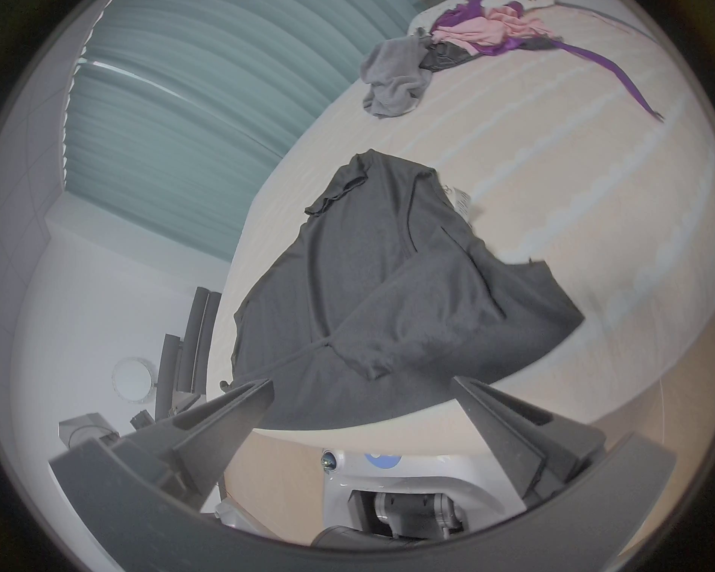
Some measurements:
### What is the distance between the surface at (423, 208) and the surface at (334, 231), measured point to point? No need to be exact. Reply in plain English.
About 15 centimeters.

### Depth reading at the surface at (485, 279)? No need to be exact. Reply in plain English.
It's roughly 13 centimeters from the lens.

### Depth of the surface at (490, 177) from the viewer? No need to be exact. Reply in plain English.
It's roughly 15 centimeters from the lens.

